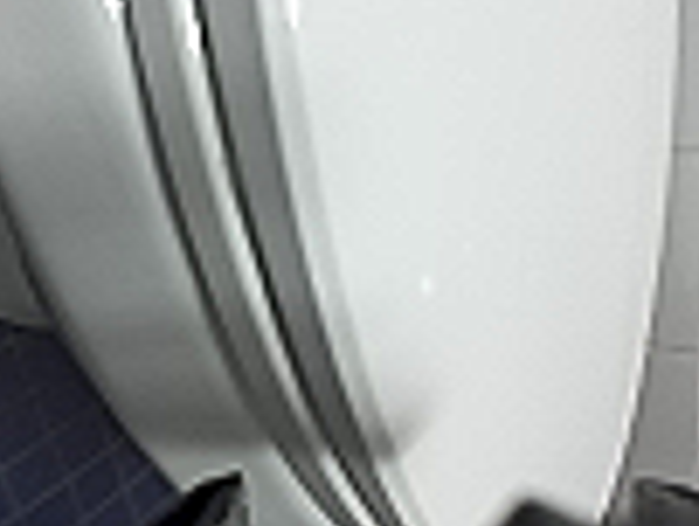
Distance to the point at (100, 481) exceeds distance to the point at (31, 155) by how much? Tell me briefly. Around 47.3 cm deeper.
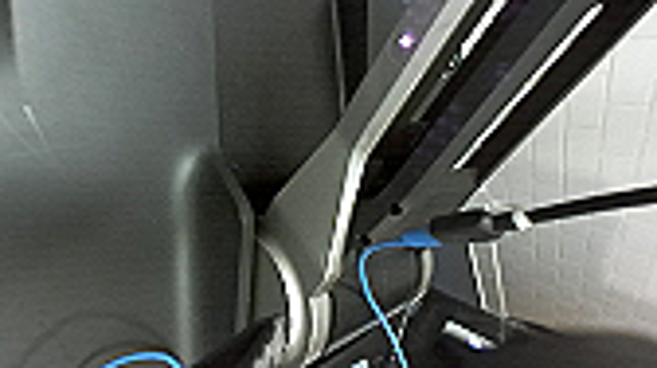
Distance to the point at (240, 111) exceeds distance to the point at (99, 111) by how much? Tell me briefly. Around 11.4 cm deeper.
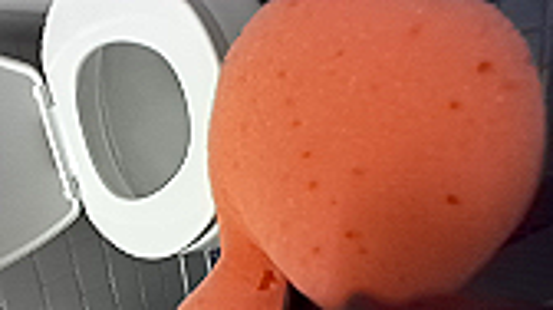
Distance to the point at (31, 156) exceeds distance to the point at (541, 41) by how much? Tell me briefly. Around 9.1 cm deeper.
